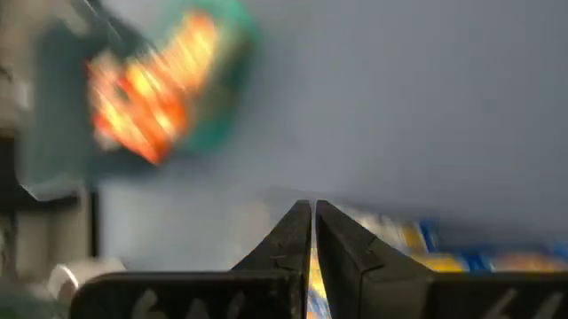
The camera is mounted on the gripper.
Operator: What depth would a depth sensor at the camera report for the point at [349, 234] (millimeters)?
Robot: 76
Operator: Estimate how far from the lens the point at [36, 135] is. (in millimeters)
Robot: 446
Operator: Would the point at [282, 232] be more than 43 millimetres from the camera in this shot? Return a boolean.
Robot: True
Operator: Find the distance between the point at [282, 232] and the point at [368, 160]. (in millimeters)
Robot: 215
